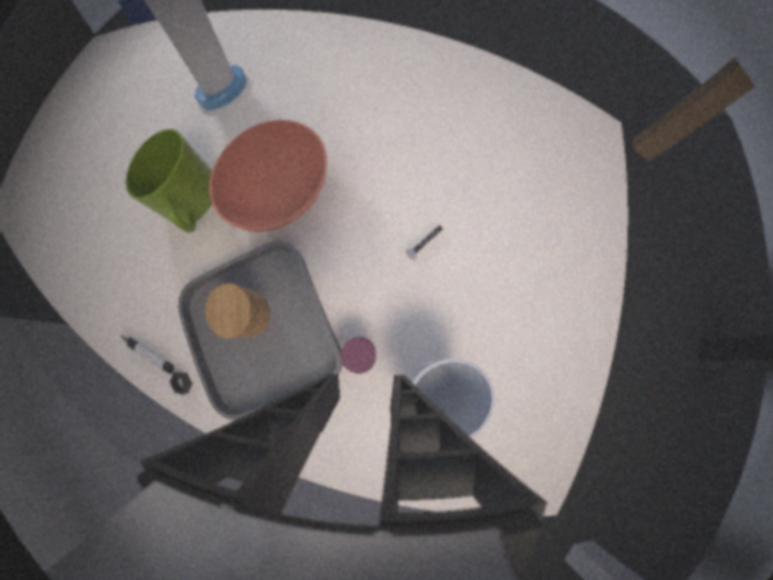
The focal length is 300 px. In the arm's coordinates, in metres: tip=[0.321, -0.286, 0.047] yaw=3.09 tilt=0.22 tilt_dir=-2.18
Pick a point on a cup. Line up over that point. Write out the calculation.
Cup: pixel (458, 390)
Going straight down, the gripper lands at: (369, 361)
Error right in the picture: about 0.091 m
Error up in the picture: about -0.038 m
Picture right, in the arm's axes = (cos(yaw), sin(yaw)) = (cos(3.09), sin(3.09)) = (-0.999, 0.052)
Picture up, in the arm's axes = (-sin(yaw), cos(yaw)) = (-0.052, -0.999)
Move = error right * picture right + error up * picture up = 0.091 * (-0.999, 0.052) + (-0.038) * (-0.052, -0.999) = (-0.089, 0.043) m
Target = tip + move = (0.321, -0.286) + (-0.089, 0.043) = (0.232, -0.243) m
Length of the move = sqrt((-0.089)^2 + 0.043^2) = 0.099 m
Lined up before moving (within 0.02 m)? 0.099 >= 0.02, so no
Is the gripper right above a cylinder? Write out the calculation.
Cylinder: pixel (358, 355)
Going straight down, the gripper lands at: (369, 361)
Error right in the picture: about -0.009 m
Error up in the picture: about 0.006 m
Picture right, in the arm's axes = (cos(yaw), sin(yaw)) = (cos(3.09), sin(3.09)) = (-0.999, 0.052)
Picture up, in the arm's axes = (-sin(yaw), cos(yaw)) = (-0.052, -0.999)
Move = error right * picture right + error up * picture up = -0.009 * (-0.999, 0.052) + 0.006 * (-0.052, -0.999) = (0.009, -0.006) m
Target = tip + move = (0.321, -0.286) + (0.009, -0.006) = (0.330, -0.292) m
Length of the move = sqrt(0.009^2 + (-0.006)^2) = 0.011 m
Lined up (within 0.02 m)? 0.011 < 0.02, so yes
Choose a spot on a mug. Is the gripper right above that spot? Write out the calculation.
Mug: pixel (179, 186)
Going straight down, the gripper lands at: (369, 361)
Error right in the picture: about -0.213 m
Error up in the picture: about 0.172 m
Picture right, in the arm's axes = (cos(yaw), sin(yaw)) = (cos(3.09), sin(3.09)) = (-0.999, 0.052)
Picture up, in the arm's axes = (-sin(yaw), cos(yaw)) = (-0.052, -0.999)
Move = error right * picture right + error up * picture up = -0.213 * (-0.999, 0.052) + 0.172 * (-0.052, -0.999) = (0.204, -0.183) m
Target = tip + move = (0.321, -0.286) + (0.204, -0.183) = (0.525, -0.469) m
Length of the move = sqrt(0.204^2 + (-0.183)^2) = 0.274 m
Lined up (within 0.02 m)? 0.274 >= 0.02, so no
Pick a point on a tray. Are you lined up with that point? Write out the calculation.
Tray: pixel (271, 351)
Going straight down, the gripper lands at: (369, 361)
Error right in the picture: about -0.109 m
Error up in the picture: about 0.003 m
Picture right, in the arm's axes = (cos(yaw), sin(yaw)) = (cos(3.09), sin(3.09)) = (-0.999, 0.052)
Picture up, in the arm's axes = (-sin(yaw), cos(yaw)) = (-0.052, -0.999)
Move = error right * picture right + error up * picture up = -0.109 * (-0.999, 0.052) + 0.003 * (-0.052, -0.999) = (0.109, -0.009) m
Target = tip + move = (0.321, -0.286) + (0.109, -0.009) = (0.430, -0.295) m
Length of the move = sqrt(0.109^2 + (-0.009)^2) = 0.109 m
Lined up (within 0.02 m)? 0.109 >= 0.02, so no
